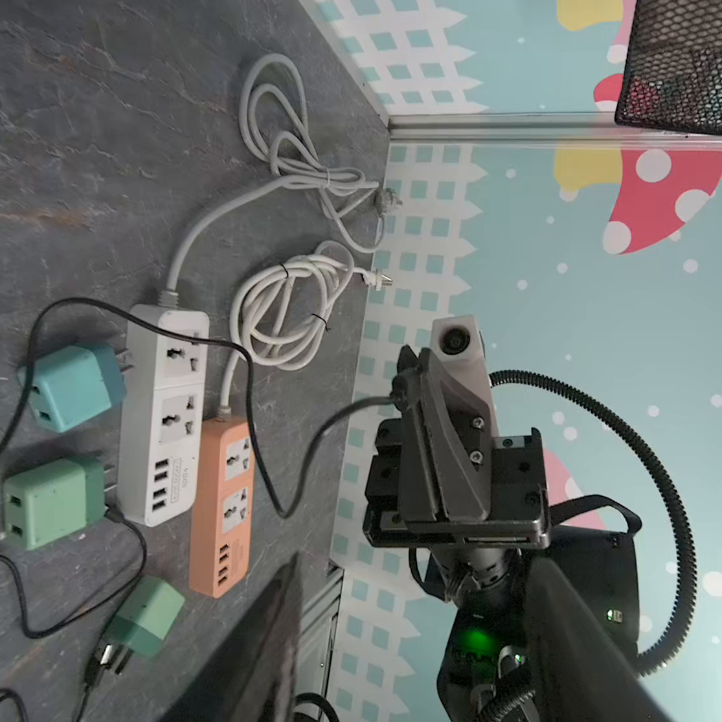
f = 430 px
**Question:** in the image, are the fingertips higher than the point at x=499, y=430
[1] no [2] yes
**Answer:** [1]

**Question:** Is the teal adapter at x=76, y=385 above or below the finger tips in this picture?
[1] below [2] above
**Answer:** [2]

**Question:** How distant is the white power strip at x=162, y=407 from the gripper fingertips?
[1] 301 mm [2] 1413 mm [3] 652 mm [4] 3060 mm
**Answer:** [1]

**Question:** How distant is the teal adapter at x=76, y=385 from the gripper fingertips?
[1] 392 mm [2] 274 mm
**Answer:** [2]

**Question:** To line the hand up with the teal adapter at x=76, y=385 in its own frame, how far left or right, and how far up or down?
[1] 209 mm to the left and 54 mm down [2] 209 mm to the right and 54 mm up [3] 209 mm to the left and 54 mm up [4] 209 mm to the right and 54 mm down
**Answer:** [1]

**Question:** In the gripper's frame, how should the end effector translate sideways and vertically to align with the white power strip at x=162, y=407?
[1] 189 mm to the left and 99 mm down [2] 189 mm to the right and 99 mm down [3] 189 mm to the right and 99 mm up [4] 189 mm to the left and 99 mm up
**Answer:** [1]

